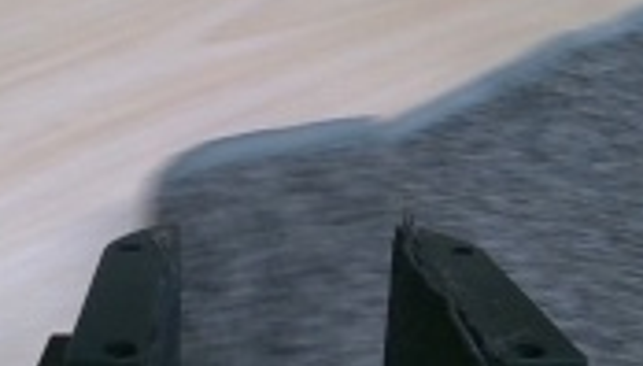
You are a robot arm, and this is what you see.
Prompt: Is the camera closer to the spot at pixel (20, 334) than to the spot at pixel (382, 1)? Return a boolean.
Response: true

Prompt: Could you figure out which of the spot at pixel (90, 223) and the spot at pixel (530, 219) is farther away?
Response: the spot at pixel (530, 219)

Prompt: Find the depth of the spot at pixel (419, 319).
Response: roughly 3.8in

Prompt: Guess how far the spot at pixel (301, 323) is from the lens.
Response: roughly 6.6in

Prompt: Compute the depth of the spot at pixel (267, 271) in camera coordinates.
Response: roughly 6.8in

